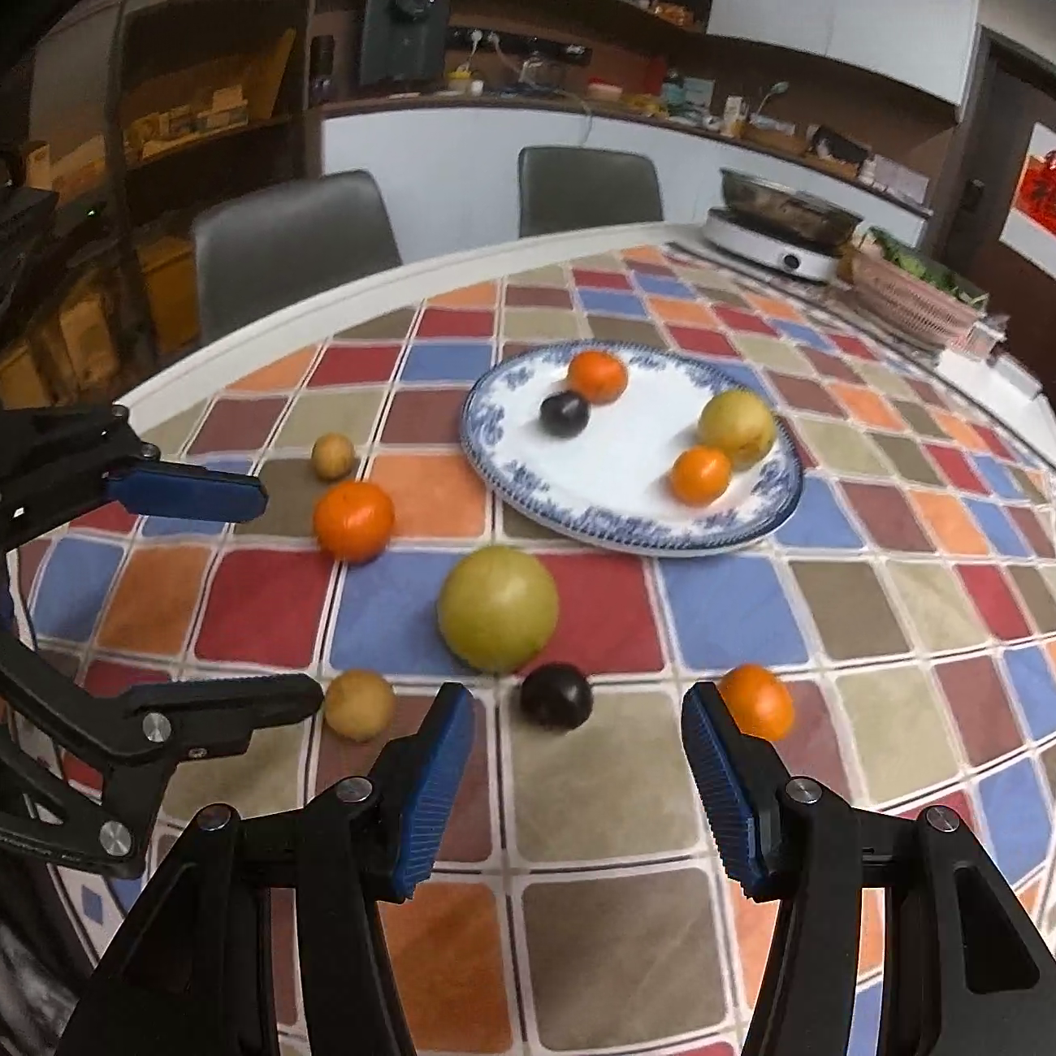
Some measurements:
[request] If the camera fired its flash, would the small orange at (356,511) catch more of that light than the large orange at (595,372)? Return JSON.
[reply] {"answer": "yes"}
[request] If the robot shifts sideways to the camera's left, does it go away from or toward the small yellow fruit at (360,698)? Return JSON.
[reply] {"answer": "toward"}
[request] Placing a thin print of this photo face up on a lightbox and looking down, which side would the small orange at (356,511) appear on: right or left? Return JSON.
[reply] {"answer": "left"}
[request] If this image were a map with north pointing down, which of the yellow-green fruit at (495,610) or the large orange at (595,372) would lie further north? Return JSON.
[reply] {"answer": "the yellow-green fruit"}
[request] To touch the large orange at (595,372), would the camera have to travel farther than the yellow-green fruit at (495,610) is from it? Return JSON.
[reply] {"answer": "yes"}
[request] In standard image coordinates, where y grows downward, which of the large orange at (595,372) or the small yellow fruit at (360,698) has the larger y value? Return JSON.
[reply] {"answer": "the small yellow fruit"}
